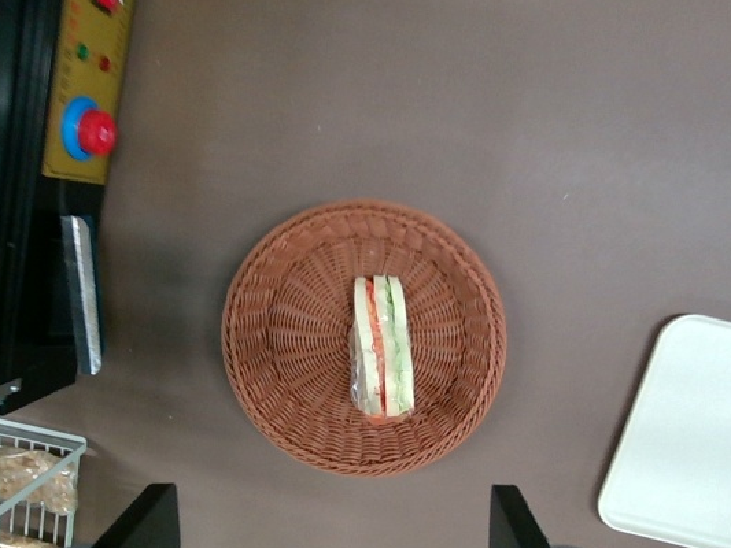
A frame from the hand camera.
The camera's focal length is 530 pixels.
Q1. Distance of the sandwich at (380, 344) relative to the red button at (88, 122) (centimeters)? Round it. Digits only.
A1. 34

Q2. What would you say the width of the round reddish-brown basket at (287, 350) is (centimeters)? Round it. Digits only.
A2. 29

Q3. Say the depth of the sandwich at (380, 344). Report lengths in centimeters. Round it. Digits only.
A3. 51

